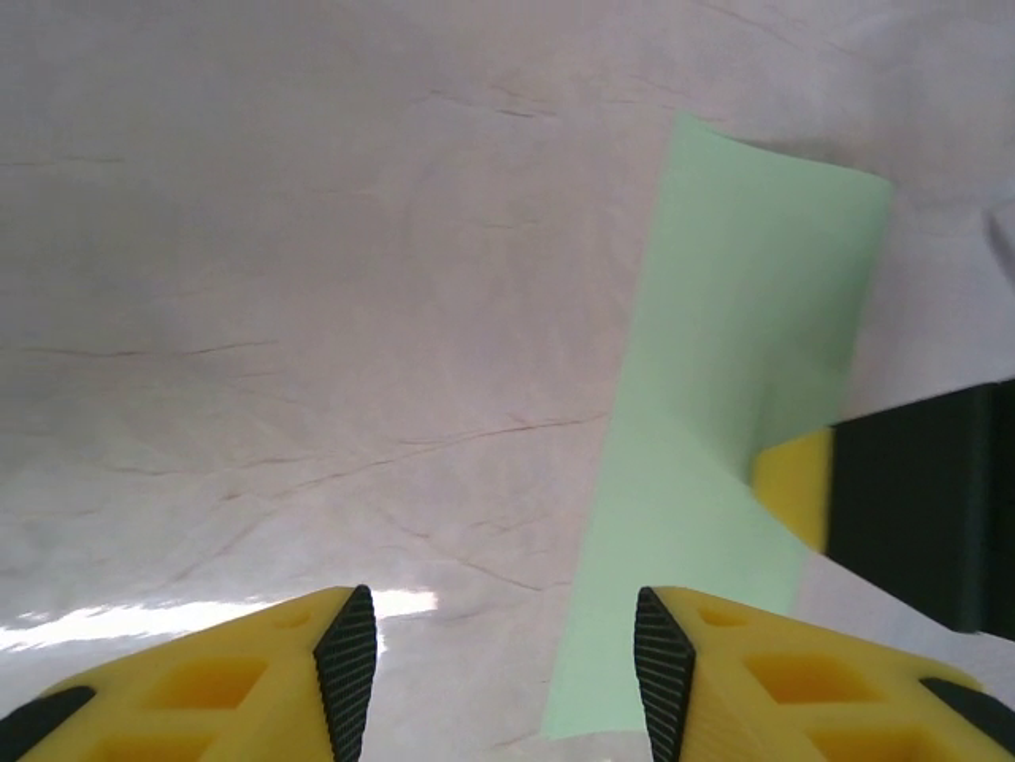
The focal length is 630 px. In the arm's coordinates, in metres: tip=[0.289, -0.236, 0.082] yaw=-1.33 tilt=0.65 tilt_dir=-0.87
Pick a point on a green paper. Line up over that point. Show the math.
Green paper: at (766, 238)
Going straight down, the gripper lands at: (344, 493)
Gap right in the image ≈ 0.149 m
Gap up in the image ≈ 0.061 m
Image right, in the arm's axes = (cos(yaw), sin(yaw)) = (cos(-1.33), sin(-1.33)) = (0.238, -0.971)
Image up, in the arm's axes = (-sin(yaw), cos(yaw)) = (0.971, 0.238)
Move = gap right * image right + gap up * image up = 0.149 * (0.238, -0.971) + 0.061 * (0.971, 0.238) = (0.095, -0.130) m
Goal = tip + move = (0.289, -0.236) + (0.095, -0.130) = (0.384, -0.366) m
Length of the move = sqrt(0.095^2 + (-0.130)^2) = 0.161 m
Lined up before moving (within 0.02 m)? 0.161 >= 0.02, so no
